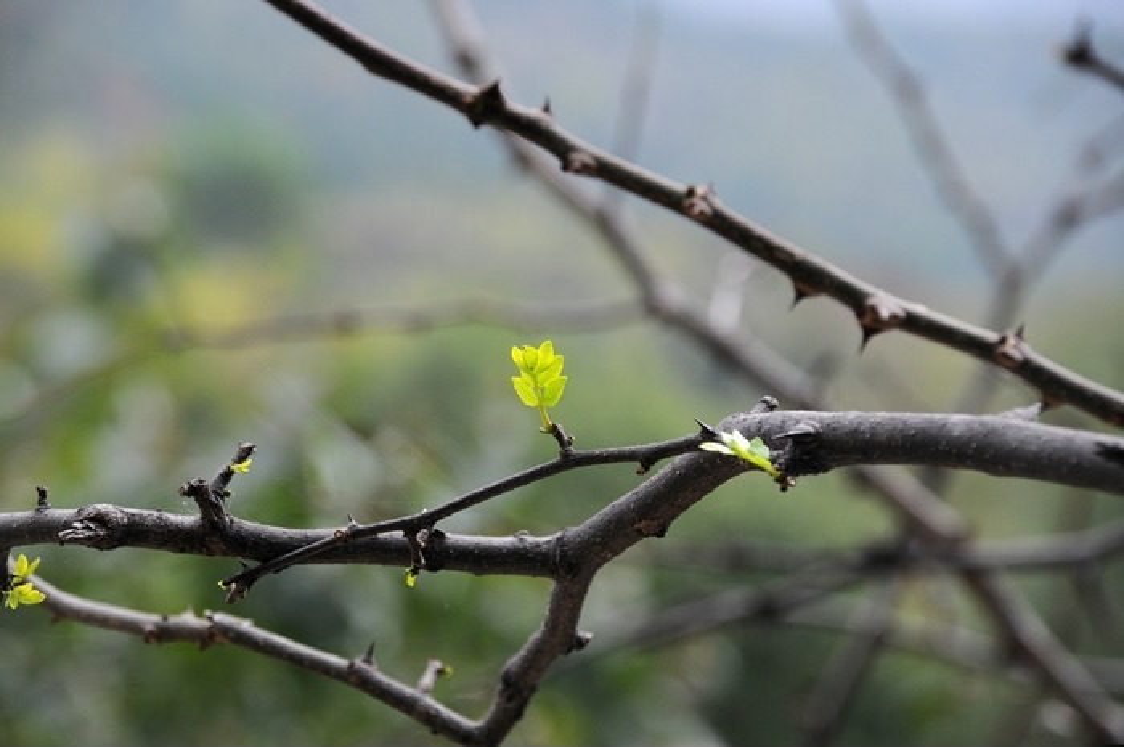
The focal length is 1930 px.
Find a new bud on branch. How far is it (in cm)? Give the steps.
Pixel: (538, 378)
Opposite edges: (530, 346), (548, 431)
Apparent span = sqrt((548 - 530)^2 + (431 - 346)^2) = 87 px
Real span ≈ 2.3 cm
Depth = focal length * real span / apparent span = 1930 * 2.3 / 87 = 51.0 cm
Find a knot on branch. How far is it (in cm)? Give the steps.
Pixel: (97, 527)
Opposite edges: (58, 537), (127, 519)
Apparent span = sqrt((127 - 58)^2 + (537 - 519)^2) = 71 px
Real span ≈ 1.8 cm
Depth = focal length * real span / apparent span = 1930 * 1.8 / 71 = 48.9 cm
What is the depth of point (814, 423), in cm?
48.2
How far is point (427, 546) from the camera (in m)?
0.508
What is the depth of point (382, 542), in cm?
51.5
